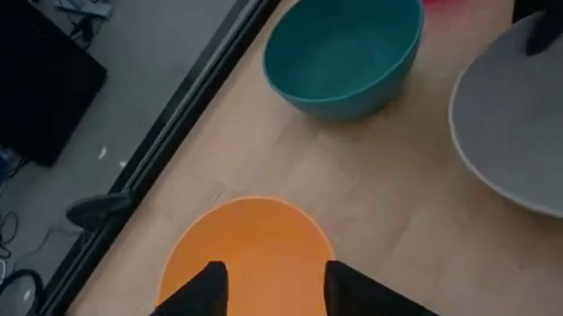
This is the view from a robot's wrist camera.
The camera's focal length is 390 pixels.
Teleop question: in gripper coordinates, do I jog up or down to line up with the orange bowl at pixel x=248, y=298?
down

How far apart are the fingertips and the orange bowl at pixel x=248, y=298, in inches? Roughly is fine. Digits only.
11

